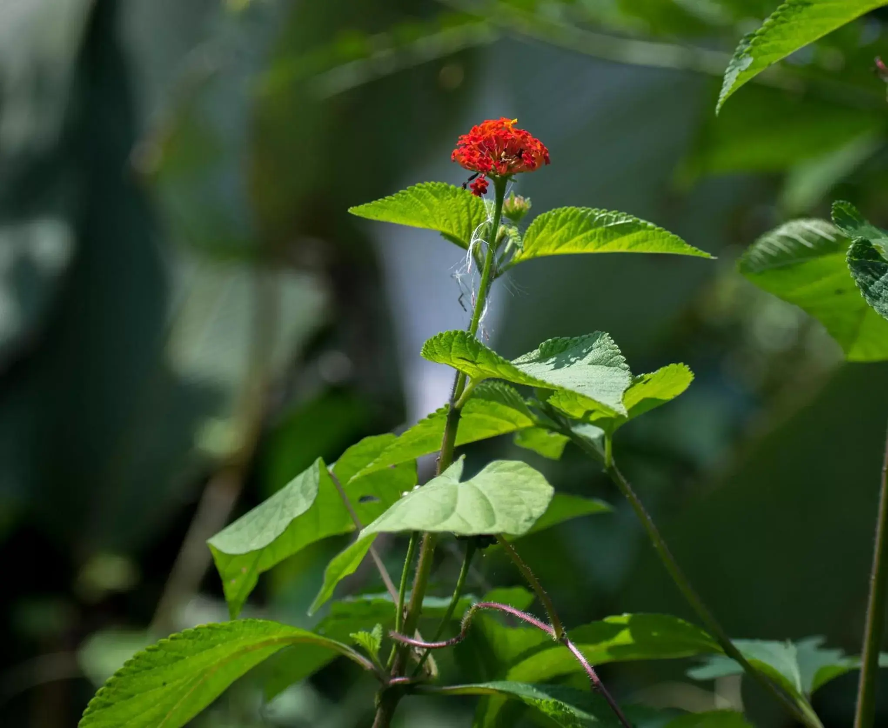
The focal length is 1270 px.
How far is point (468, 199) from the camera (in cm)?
39.4
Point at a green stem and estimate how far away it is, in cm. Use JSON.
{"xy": [454, 600], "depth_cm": 38.2}
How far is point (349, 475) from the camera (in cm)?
42.8
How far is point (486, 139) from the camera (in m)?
0.380
